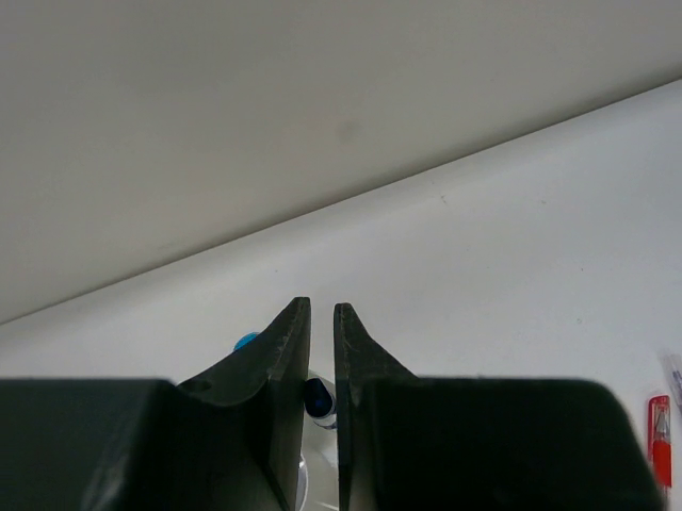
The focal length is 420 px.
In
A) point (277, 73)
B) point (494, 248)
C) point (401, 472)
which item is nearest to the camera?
point (401, 472)

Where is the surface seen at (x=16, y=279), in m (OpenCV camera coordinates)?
(-0.319, 0.017, 0.410)

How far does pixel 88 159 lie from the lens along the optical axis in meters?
0.33

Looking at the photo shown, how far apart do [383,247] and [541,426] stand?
40.0cm

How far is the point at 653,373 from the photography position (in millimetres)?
331

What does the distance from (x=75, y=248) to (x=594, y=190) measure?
0.52 meters

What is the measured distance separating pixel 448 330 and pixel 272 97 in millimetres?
251

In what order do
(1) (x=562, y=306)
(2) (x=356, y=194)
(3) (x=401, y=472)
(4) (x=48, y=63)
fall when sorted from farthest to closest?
(2) (x=356, y=194) → (1) (x=562, y=306) → (4) (x=48, y=63) → (3) (x=401, y=472)

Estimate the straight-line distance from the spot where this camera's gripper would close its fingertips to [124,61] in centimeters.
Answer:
24.2

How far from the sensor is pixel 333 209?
0.46 meters

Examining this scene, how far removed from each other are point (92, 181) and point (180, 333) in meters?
0.16

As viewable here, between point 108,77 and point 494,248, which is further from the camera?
point 494,248

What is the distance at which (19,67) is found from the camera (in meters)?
0.26

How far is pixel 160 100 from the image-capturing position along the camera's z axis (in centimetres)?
30.8

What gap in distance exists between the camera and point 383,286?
40.7 centimetres

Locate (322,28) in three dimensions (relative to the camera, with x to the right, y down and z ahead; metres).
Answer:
(-0.010, -0.172, 0.304)

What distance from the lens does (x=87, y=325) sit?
1.437 ft

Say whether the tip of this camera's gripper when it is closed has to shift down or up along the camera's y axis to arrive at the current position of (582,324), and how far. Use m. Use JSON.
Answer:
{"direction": "down", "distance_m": 0.037}

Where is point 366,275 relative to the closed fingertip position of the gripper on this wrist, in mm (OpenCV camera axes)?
(35, -4, 267)

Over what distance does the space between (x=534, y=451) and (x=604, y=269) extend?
0.42 m

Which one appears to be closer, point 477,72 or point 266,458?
point 266,458

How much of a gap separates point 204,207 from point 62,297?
19.8 cm

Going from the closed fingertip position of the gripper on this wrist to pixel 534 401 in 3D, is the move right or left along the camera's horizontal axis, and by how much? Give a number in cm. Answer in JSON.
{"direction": "right", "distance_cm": 2.1}

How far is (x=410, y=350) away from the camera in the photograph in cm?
37.1

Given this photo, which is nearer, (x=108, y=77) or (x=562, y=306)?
(x=108, y=77)

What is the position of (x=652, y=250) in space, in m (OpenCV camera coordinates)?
(0.293, -0.011, 0.382)

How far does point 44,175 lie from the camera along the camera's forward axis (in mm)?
326
